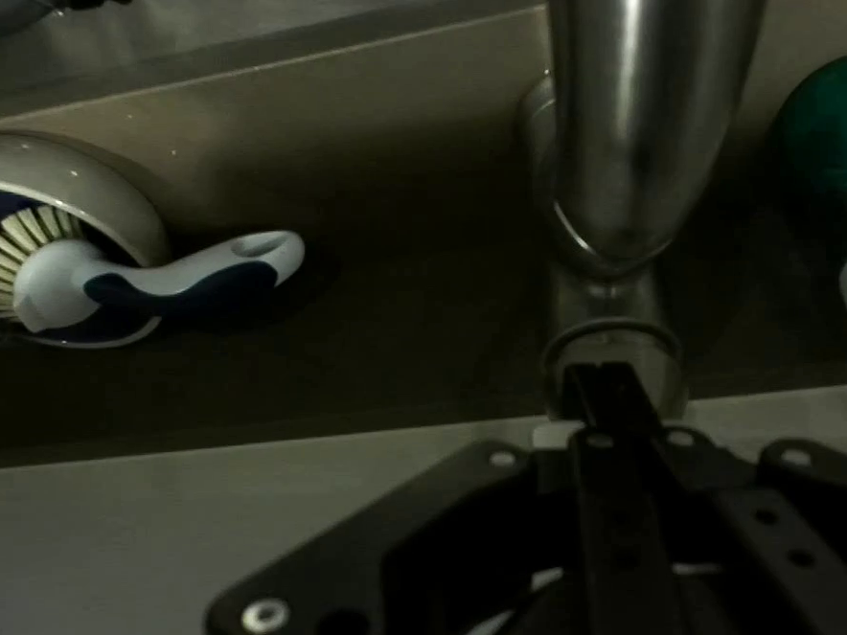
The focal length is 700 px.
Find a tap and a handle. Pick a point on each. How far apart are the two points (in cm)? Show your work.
Tap: at (650, 54), depth ~ 10.6 cm
Handle: at (245, 264), depth ~ 35.3 cm
Offset in the image plane ~ 14.2 cm
Depth offset = 35.3 - 10.6 = 24.7 cm
Total distance = sqrt(offset in the image plane**2 + depth offset**2) = sqrt(14.2**2 + 24.7**2) = 28.5 cm
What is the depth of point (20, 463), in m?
0.412
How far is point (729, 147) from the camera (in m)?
0.348
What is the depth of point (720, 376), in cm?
34.5
